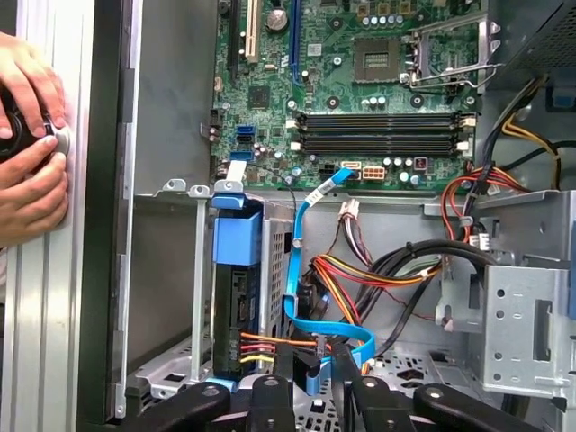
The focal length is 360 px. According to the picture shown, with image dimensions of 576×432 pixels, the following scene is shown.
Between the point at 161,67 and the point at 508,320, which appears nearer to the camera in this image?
the point at 508,320

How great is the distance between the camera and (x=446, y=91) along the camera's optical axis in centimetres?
30.7

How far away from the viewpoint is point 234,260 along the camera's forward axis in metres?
0.201

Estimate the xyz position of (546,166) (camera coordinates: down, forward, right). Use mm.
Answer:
(-47, 301, 221)

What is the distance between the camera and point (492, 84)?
0.987 ft

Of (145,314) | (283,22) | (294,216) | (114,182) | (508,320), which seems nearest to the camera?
(508,320)

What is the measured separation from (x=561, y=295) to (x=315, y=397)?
0.482 ft

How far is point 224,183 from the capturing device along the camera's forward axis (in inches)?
7.93

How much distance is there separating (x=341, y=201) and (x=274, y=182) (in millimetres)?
67

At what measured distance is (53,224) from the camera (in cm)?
40.0

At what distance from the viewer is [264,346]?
0.651 ft

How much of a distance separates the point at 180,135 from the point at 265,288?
16.7 centimetres

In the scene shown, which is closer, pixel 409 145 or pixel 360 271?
pixel 360 271

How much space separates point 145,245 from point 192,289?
9.0cm

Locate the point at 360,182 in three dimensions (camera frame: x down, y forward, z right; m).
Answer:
(-0.035, 0.323, 0.066)

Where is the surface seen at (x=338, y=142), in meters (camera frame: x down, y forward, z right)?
(-0.071, 0.321, 0.046)

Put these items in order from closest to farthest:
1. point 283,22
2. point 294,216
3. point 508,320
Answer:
point 508,320 < point 294,216 < point 283,22

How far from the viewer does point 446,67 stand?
309 mm

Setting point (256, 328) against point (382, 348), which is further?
point (382, 348)

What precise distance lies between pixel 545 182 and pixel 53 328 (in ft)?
1.743

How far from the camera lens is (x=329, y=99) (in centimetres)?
32.9

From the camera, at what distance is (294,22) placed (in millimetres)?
330

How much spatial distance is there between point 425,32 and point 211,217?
0.816ft
